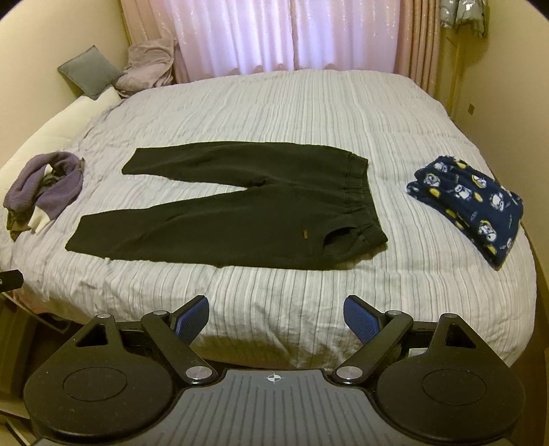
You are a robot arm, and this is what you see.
The photo places point (471, 302) at a depth of 0.397 meters.
The photo places the folded navy patterned garment at (470, 205) at a depth of 0.487 meters.
The photo places the bed at (308, 113) at a depth of 0.913 meters.
The photo places point (244, 319) at a depth of 0.436 meters.
The photo places point (485, 143) at a depth of 1.316 meters.
The photo places point (435, 289) at a depth of 0.429 meters.
Measured from the camera, point (381, 111) is 0.880 meters away.
